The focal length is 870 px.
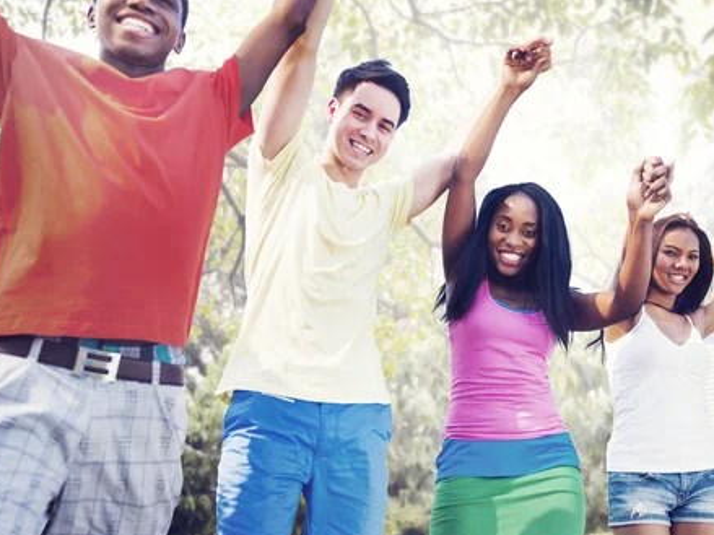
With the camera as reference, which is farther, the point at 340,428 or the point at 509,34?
the point at 509,34

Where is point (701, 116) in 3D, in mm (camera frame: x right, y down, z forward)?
(1898, -833, 4743)

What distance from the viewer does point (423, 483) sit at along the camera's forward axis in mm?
5808

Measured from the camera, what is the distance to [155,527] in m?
1.44

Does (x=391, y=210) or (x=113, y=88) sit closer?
(x=113, y=88)

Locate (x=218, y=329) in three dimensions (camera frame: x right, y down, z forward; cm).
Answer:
(-80, 36, 508)

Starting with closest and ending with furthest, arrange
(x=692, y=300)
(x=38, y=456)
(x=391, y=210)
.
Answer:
(x=38, y=456)
(x=391, y=210)
(x=692, y=300)

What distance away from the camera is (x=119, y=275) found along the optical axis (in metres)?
1.44

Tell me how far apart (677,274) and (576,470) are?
30.6 inches

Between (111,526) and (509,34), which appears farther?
(509,34)

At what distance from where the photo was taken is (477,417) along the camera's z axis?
2.06 m

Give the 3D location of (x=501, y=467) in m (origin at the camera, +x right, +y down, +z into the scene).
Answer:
(0.34, 0.47, 2.01)

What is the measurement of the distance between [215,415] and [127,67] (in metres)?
3.69

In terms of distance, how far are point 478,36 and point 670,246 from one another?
10.3 ft

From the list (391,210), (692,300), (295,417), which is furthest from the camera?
(692,300)

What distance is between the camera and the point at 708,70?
514 centimetres

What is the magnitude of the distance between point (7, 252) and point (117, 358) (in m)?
0.25

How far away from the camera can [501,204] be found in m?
2.22

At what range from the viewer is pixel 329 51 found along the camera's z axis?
5.35 metres

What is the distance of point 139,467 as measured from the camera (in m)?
1.42

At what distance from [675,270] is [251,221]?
50.0 inches

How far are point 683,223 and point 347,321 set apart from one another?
121 centimetres

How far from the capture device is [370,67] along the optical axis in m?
2.23
